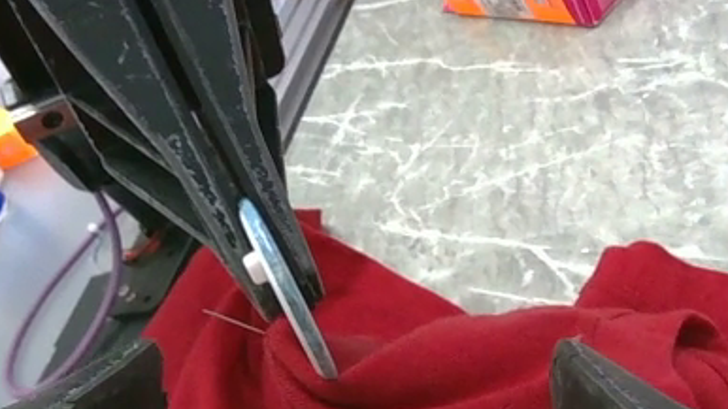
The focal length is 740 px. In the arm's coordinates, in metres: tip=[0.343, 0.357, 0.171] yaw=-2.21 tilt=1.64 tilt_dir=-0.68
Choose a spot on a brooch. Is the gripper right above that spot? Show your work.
Brooch: at (281, 285)
Spot straight below the gripper: (402, 403)
Error right in the image: about -0.011 m
Error up in the image: about 0.015 m
Image right, in the arm's axes = (cos(yaw), sin(yaw)) = (cos(-2.21), sin(-2.21)) = (-0.597, -0.803)
Image up, in the arm's axes = (-sin(yaw), cos(yaw)) = (0.803, -0.597)
Move = error right * image right + error up * image up = -0.011 * (-0.597, -0.803) + 0.015 * (0.803, -0.597) = (0.019, 0.000) m
New position = tip + move = (0.343, 0.357) + (0.019, 0.000) = (0.362, 0.357) m
Distance to move = sqrt(0.019^2 + 0.000^2) = 0.019 m
Lined up (within 0.02 m)? 0.019 < 0.02, so yes
